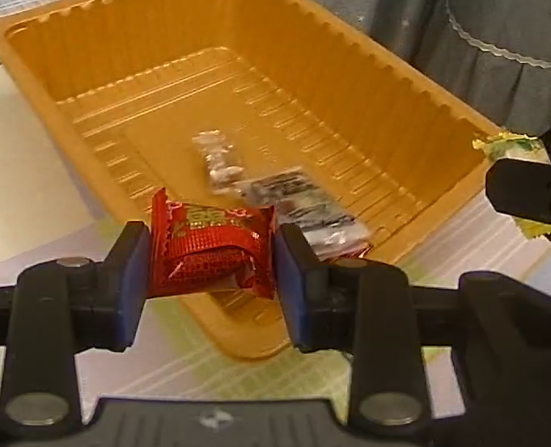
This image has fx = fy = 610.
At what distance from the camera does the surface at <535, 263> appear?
Approximately 36.5cm.
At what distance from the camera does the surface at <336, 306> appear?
Approximately 10.5cm.
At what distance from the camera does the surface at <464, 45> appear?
Approximately 130.5cm.
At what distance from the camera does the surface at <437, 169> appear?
Approximately 36.9cm.
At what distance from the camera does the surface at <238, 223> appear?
Approximately 15.3cm.
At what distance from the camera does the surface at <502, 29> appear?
Approximately 123.3cm.
